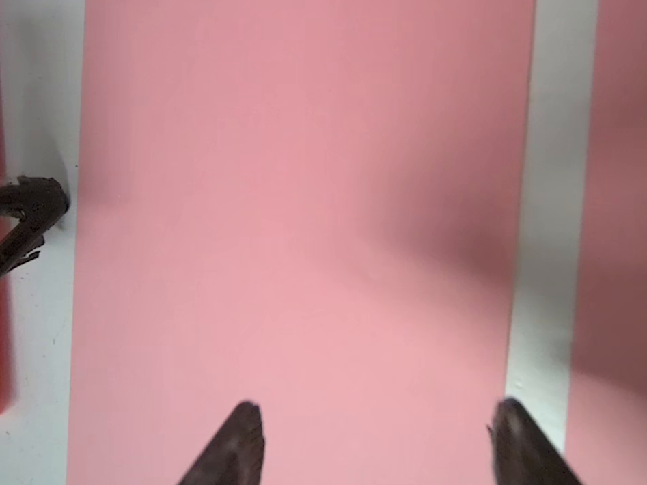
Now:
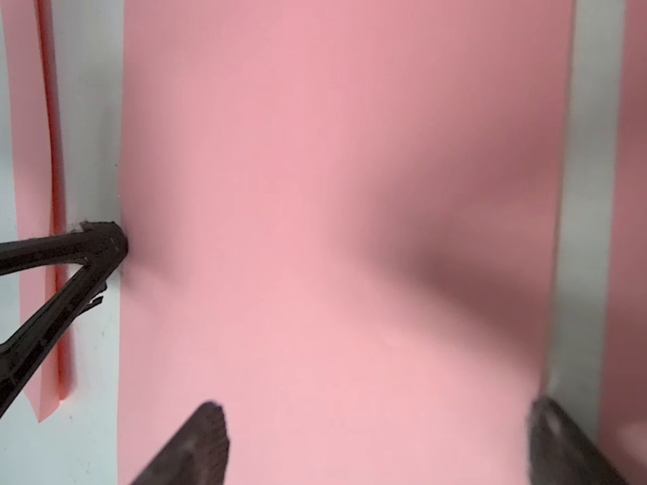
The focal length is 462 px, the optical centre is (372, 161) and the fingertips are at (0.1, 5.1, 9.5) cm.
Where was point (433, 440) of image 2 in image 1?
[414, 425]
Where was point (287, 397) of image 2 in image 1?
[270, 390]
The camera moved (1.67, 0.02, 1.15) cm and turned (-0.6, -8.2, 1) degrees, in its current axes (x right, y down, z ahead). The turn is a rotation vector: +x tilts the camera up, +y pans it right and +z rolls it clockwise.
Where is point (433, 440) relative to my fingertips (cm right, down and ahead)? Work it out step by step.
In image 1: (414, 425)
Lens distortion: small
With the camera's turn undone = (414, 425) rotated by (0.6, 8.2, -1) degrees = (486, 424)
Parallax in x = 486 - 433 = 53 px
Pixels from centre = 486 - 372 = 114 px
Depth = (focal length * move right - pixels from centre * move ahead) / parallax = (462 * 1.67 - 114 * 1.15) / 53 = (771.54 - 131.1) / 53 = 640.44 / 53 = 12.1 cm
Right of the camera ~ 1.6 cm
Down from the camera ~ 6.9 cm
Offset = (right, down, depth) - fingertips = (1.6, 6.9, 12.1) - (0.1, 5.1, 9.5) = (1.5, 1.8, 2.6) cm
Between the fingers? no
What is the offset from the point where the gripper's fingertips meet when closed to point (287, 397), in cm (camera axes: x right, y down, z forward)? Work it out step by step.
In image 1: (270, 390)
Lens distortion: small
With the camera's turn undone = (270, 390) rotated by (0.6, 8.2, -1) degrees = (342, 381)
Parallax in x = 342 - 287 = 55 px
Pixels from centre = 342 - 372 = -30 px
Depth = (focal length * move right - pixels from centre * move ahead) / parallax = (462 * 1.67 - (-30) * 1.15) / 55 = (771.54 - (-34.5)) / 55 = 806.04 / 55 = 14.7 cm
Right of the camera ~ -2.7 cm
Down from the camera ~ 7.0 cm
Offset = (right, down, depth) - fingertips = (-2.7, 7.0, 14.7) - (0.1, 5.1, 9.5) = (-2.8, 1.9, 5.2) cm
Between the fingers? no
